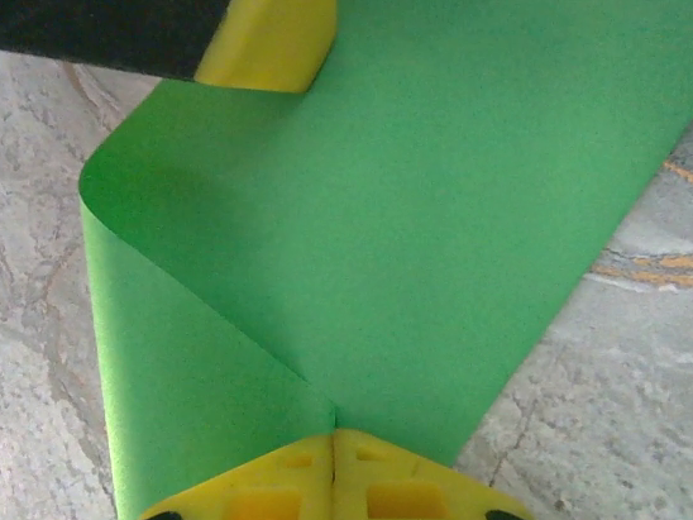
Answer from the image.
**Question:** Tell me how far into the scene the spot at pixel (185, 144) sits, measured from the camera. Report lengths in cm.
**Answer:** 11.5 cm.

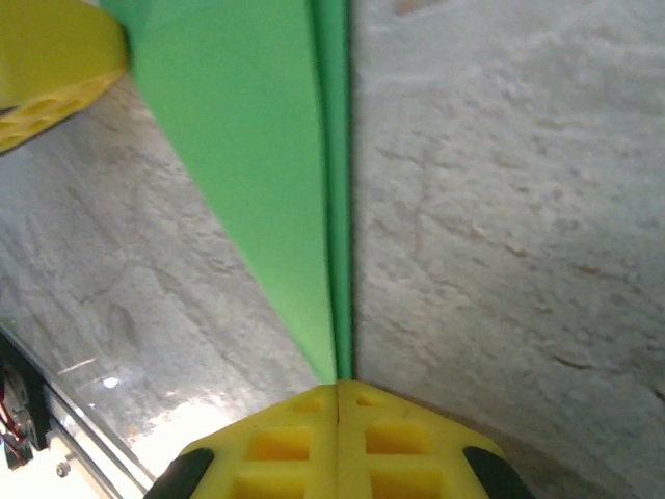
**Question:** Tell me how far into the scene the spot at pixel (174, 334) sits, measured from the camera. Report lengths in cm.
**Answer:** 15.2 cm.

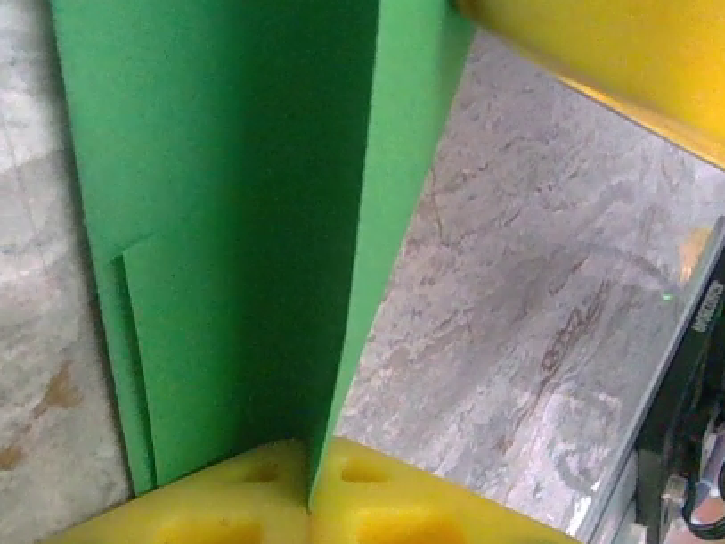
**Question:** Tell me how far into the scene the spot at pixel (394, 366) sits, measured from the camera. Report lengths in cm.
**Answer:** 12.2 cm.

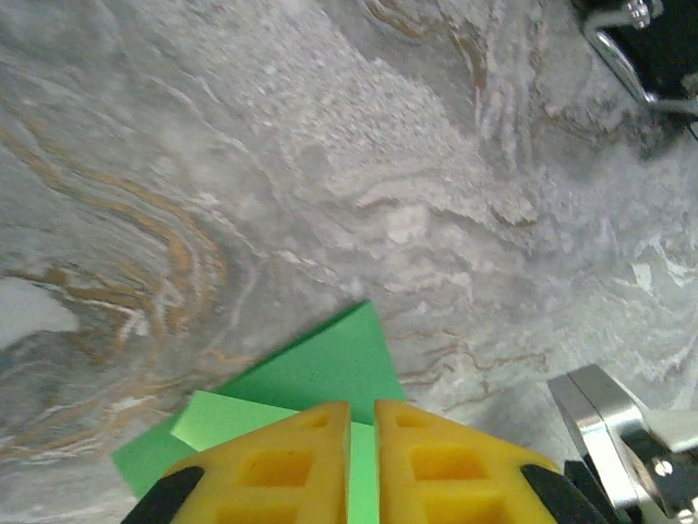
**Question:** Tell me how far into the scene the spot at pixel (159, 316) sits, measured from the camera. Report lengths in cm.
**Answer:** 12.7 cm.

